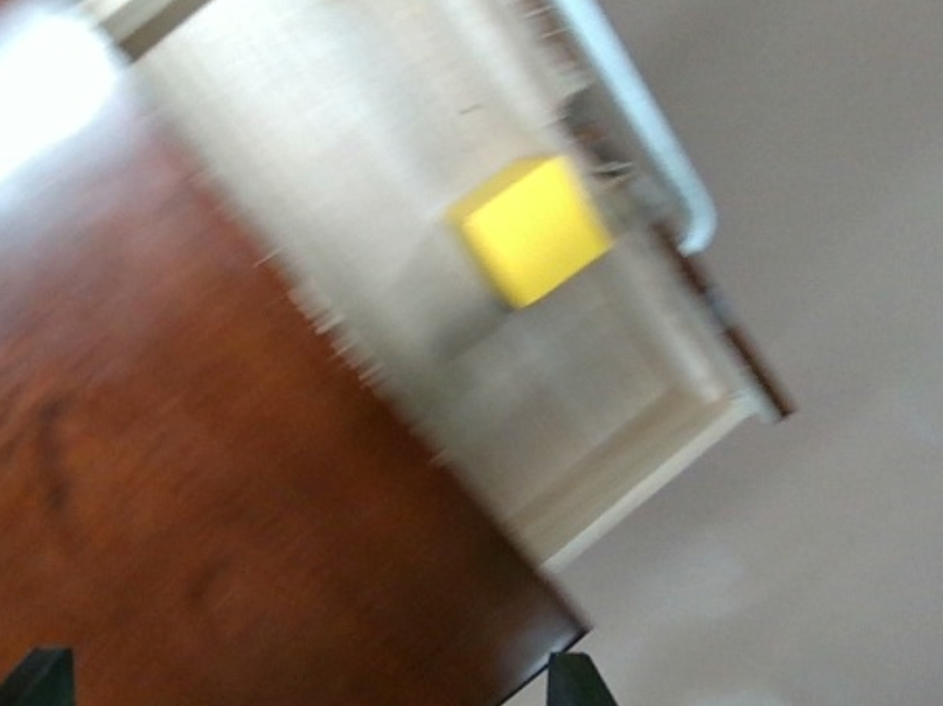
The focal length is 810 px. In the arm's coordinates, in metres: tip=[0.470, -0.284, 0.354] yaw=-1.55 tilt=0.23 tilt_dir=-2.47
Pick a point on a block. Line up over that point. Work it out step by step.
Block: at (530, 227)
Spot straight below the gripper: (278, 422)
Offset right in the image ≈ 0.122 m
Offset up in the image ≈ 0.063 m
Image right, in the arm's axes = (cos(yaw), sin(yaw)) = (cos(-1.55), sin(-1.55)) = (0.021, -1.000)
Image up, in the arm's axes = (-sin(yaw), cos(yaw)) = (1.000, 0.021)
Move = offset right × image right + offset up × image up = 0.122 × (0.021, -1.000) + 0.063 × (1.000, 0.021) = (0.066, -0.121) m
Goal = tip + move = (0.470, -0.284) + (0.066, -0.121) = (0.536, -0.405) m
Length of the move = √(0.066² + (-0.121)²) = 0.138 m
Lined up before the move (within 0.02 m)? 0.138 ≥ 0.02, so no
